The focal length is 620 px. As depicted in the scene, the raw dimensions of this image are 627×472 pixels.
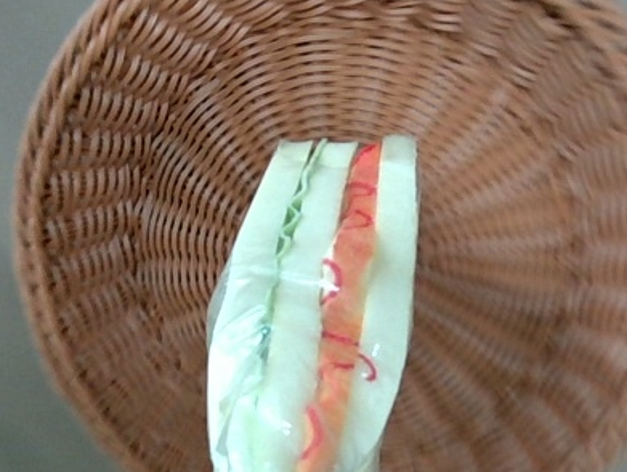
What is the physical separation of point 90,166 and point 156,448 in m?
0.138

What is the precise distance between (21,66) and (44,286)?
12.2 centimetres

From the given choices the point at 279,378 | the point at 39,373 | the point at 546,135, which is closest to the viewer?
the point at 279,378

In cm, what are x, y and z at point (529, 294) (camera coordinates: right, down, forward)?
(10.4, 2.8, 29.3)

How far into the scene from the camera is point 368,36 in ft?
0.939

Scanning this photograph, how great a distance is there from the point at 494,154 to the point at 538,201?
30 mm

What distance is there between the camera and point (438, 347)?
0.306 meters

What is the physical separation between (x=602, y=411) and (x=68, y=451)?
11.66 inches

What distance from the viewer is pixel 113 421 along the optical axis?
0.296 meters

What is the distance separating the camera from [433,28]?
0.909ft

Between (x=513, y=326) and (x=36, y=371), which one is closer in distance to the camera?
(x=513, y=326)

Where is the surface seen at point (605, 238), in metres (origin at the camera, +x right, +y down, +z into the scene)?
(0.130, 0.001, 0.271)

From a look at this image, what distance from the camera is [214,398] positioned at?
0.137 m

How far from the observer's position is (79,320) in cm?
29.8

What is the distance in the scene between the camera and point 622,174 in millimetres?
258

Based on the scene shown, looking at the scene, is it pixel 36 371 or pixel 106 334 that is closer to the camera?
pixel 106 334

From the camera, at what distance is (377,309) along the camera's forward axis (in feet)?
0.484

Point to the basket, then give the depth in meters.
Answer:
(526, 215), 0.289 meters
